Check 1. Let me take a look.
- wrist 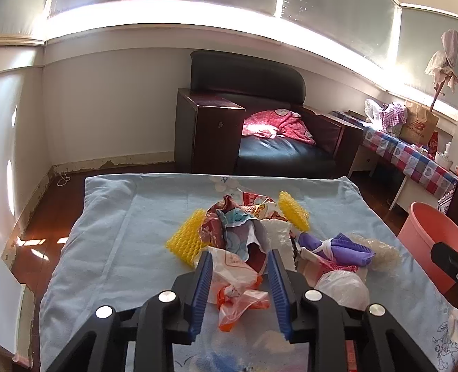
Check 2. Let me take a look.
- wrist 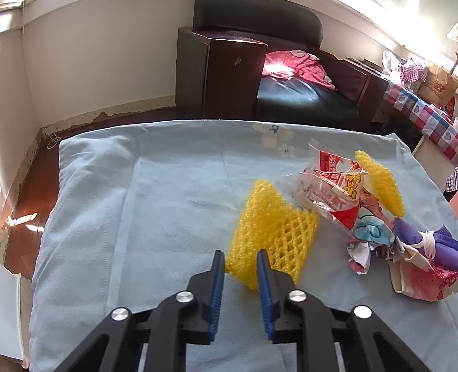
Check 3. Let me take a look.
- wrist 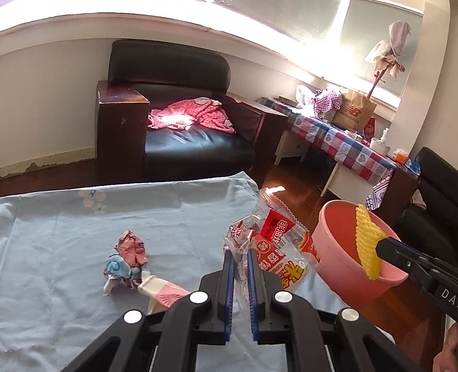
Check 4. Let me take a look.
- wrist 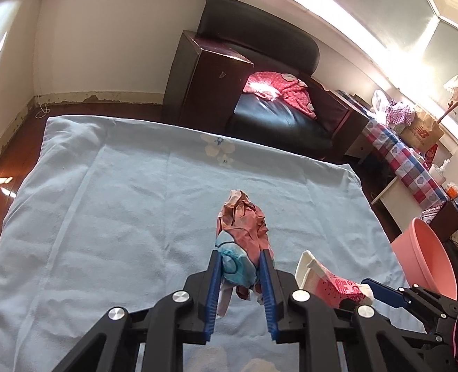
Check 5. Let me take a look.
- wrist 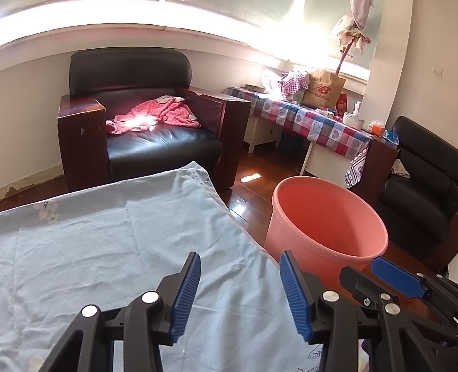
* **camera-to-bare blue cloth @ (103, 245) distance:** 0.24 m
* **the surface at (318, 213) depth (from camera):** 0.44 m
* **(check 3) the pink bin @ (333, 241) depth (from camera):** 0.29 m
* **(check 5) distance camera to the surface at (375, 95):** 1.41 m
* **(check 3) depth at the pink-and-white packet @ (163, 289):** 0.19 m
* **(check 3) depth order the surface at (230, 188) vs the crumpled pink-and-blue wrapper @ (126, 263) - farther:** the surface at (230, 188)
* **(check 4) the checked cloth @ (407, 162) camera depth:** 1.10 m
